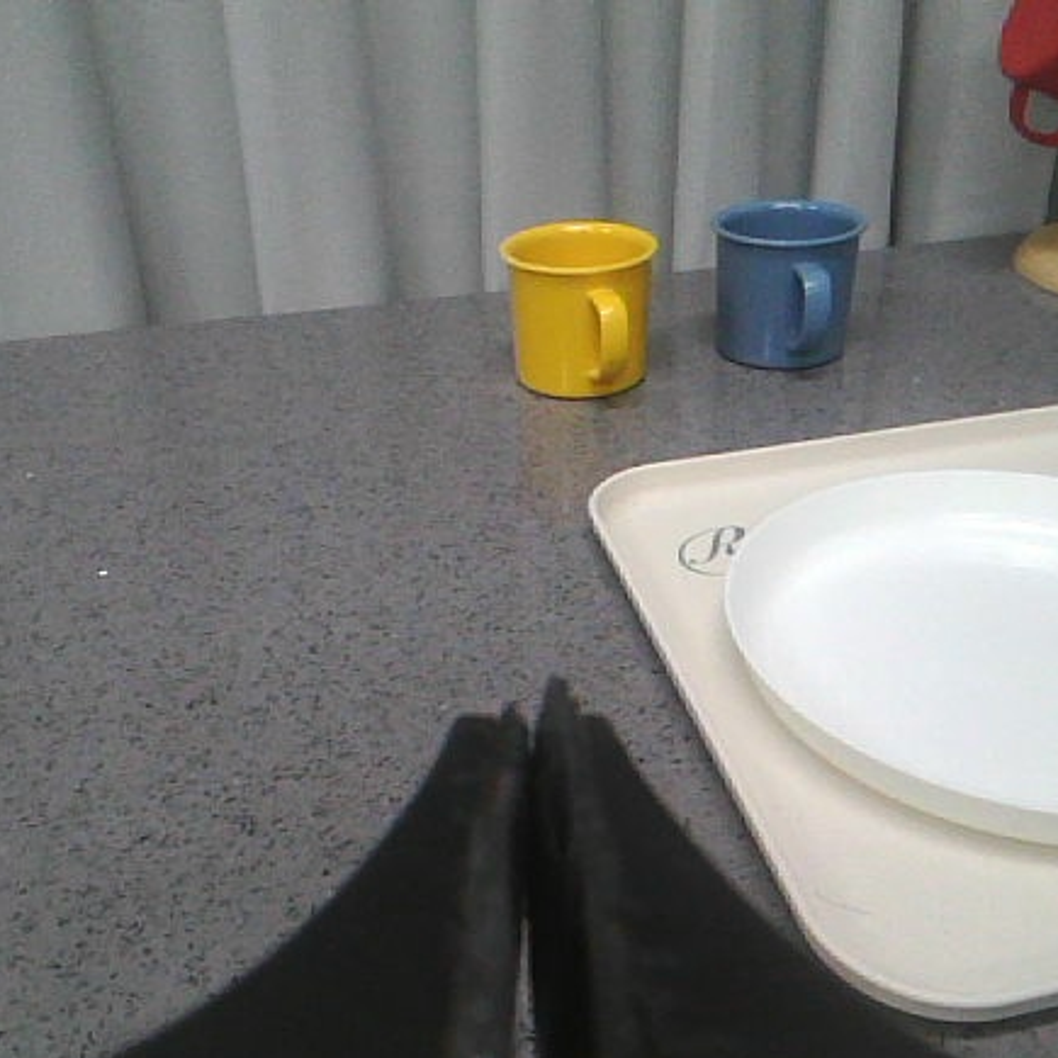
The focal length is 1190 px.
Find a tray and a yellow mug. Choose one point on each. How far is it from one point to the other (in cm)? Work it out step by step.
Tray: pixel (954, 923), depth ≈ 29.6 cm
Yellow mug: pixel (580, 273), depth ≈ 55.1 cm
Gap in the image plane ≈ 23.1 cm
Depth gap = 55.1 - 29.6 = 25.5 cm
Distance = √(gap in the image plane² + depth gap²) = √(23.1² + 25.5²) = 34.4 cm
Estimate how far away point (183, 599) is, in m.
0.44
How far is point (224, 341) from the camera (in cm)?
67.8
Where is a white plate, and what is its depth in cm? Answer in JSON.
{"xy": [1039, 657], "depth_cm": 38.4}
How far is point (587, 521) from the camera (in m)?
0.48
